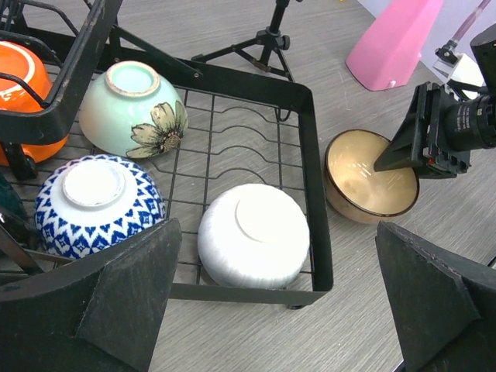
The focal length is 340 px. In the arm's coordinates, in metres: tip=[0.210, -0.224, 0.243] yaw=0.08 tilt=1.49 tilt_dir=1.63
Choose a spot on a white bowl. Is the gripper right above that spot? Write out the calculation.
White bowl: pixel (253, 238)
Where the gripper would land: (214, 333)
Offset right in the picture ≈ 0.015 m
Offset up in the picture ≈ 0.063 m
Picture right, in the arm's axes = (cos(yaw), sin(yaw)) = (cos(0.08), sin(0.08)) = (0.997, 0.080)
Picture up, in the arm's axes = (-sin(yaw), cos(yaw)) = (-0.080, 0.997)
Move = offset right · picture right + offset up · picture up = 0.015 · (0.997, 0.080) + 0.063 · (-0.080, 0.997) = (0.010, 0.064) m
Target = tip + move = (0.210, -0.224) + (0.010, 0.064) = (0.220, -0.160) m
Distance to move = √(0.010² + 0.064²) = 0.065 m
Lined up (within 0.02 m)? 0.065 ≥ 0.02, so no
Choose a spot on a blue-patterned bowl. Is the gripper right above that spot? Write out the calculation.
Blue-patterned bowl: pixel (99, 204)
Where the gripper would land: (214, 333)
Offset right in the picture ≈ -0.117 m
Offset up in the picture ≈ 0.080 m
Picture right, in the arm's axes = (cos(yaw), sin(yaw)) = (cos(0.08), sin(0.08)) = (0.997, 0.080)
Picture up, in the arm's axes = (-sin(yaw), cos(yaw)) = (-0.080, 0.997)
Move = offset right · picture right + offset up · picture up = -0.117 · (0.997, 0.080) + 0.080 · (-0.080, 0.997) = (-0.123, 0.070) m
Target = tip + move = (0.210, -0.224) + (-0.123, 0.070) = (0.087, -0.154) m
Distance to move = √((-0.123)² + 0.070²) = 0.142 m
Lined up (within 0.02 m)? 0.142 ≥ 0.02, so no
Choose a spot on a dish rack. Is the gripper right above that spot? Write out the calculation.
Dish rack: pixel (241, 147)
Where the gripper would land: (214, 333)
Offset right in the picture ≈ 0.007 m
Offset up in the picture ≈ 0.236 m
Picture right, in the arm's axes = (cos(yaw), sin(yaw)) = (cos(0.08), sin(0.08)) = (0.997, 0.080)
Picture up, in the arm's axes = (-sin(yaw), cos(yaw)) = (-0.080, 0.997)
Move = offset right · picture right + offset up · picture up = 0.007 · (0.997, 0.080) + 0.236 · (-0.080, 0.997) = (-0.012, 0.236) m
Target = tip + move = (0.210, -0.224) + (-0.012, 0.236) = (0.198, 0.012) m
Distance to move = √((-0.012)² + 0.236²) = 0.236 m
Lined up (within 0.02 m)? 0.236 ≥ 0.02, so no
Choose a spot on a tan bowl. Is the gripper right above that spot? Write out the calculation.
Tan bowl: pixel (371, 195)
Where the gripper would land: (214, 333)
Offset right in the picture ≈ 0.188 m
Offset up in the picture ≈ 0.183 m
Picture right, in the arm's axes = (cos(yaw), sin(yaw)) = (cos(0.08), sin(0.08)) = (0.997, 0.080)
Picture up, in the arm's axes = (-sin(yaw), cos(yaw)) = (-0.080, 0.997)
Move = offset right · picture right + offset up · picture up = 0.188 · (0.997, 0.080) + 0.183 · (-0.080, 0.997) = (0.173, 0.197) m
Target = tip + move = (0.210, -0.224) + (0.173, 0.197) = (0.383, -0.027) m
Distance to move = √(0.173² + 0.197²) = 0.262 m
Lined up (within 0.02 m)? 0.262 ≥ 0.02, so no
